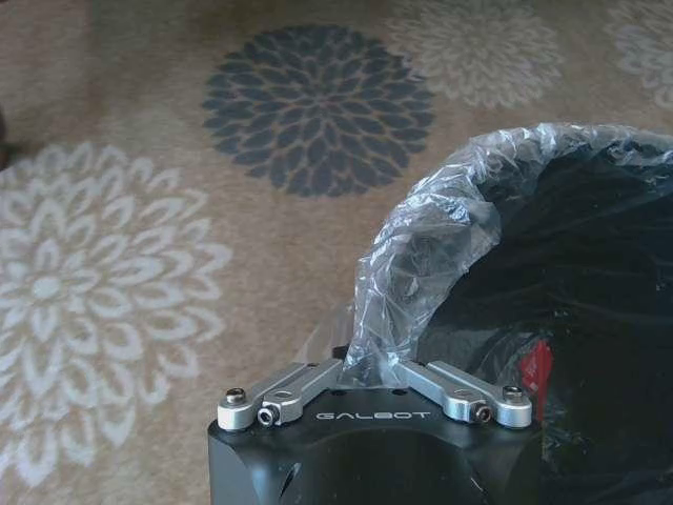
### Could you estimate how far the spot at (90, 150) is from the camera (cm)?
Around 59.8 cm.

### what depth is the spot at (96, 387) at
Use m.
About 0.469 m.

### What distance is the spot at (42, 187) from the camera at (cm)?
It's about 56.7 cm away.

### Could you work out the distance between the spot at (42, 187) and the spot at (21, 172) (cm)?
I'd say 4.2 cm.

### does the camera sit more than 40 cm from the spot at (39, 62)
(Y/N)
Y.

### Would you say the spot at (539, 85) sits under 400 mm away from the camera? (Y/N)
N.

